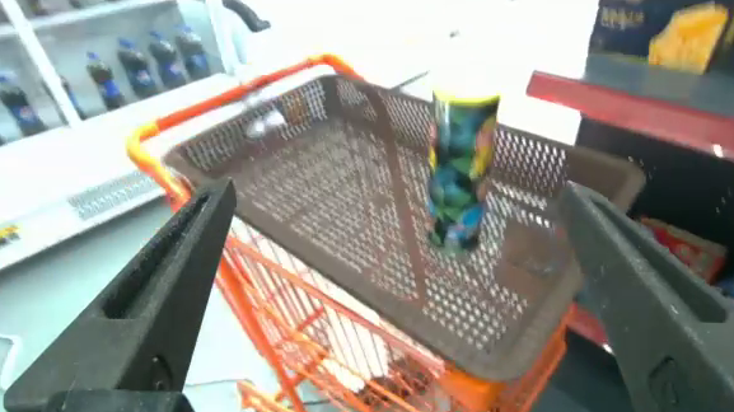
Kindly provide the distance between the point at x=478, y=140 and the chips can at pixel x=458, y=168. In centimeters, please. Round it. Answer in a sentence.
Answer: A straight line from the point at x=478, y=140 to the chips can at pixel x=458, y=168 would be 4 centimetres long.
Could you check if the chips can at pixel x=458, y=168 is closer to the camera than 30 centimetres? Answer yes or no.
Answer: No.
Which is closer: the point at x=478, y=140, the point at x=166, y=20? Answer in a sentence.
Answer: Looking at the point at x=478, y=140 and the point at x=166, y=20, the camera sits closer to the point at x=478, y=140.
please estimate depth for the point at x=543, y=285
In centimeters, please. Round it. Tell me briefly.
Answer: The depth of the point at x=543, y=285 is 47 centimetres.
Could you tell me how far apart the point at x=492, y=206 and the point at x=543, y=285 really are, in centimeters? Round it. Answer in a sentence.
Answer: The 3D distance between the point at x=492, y=206 and the point at x=543, y=285 comes to 13 centimetres.
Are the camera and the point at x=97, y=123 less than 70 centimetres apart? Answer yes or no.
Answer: No.
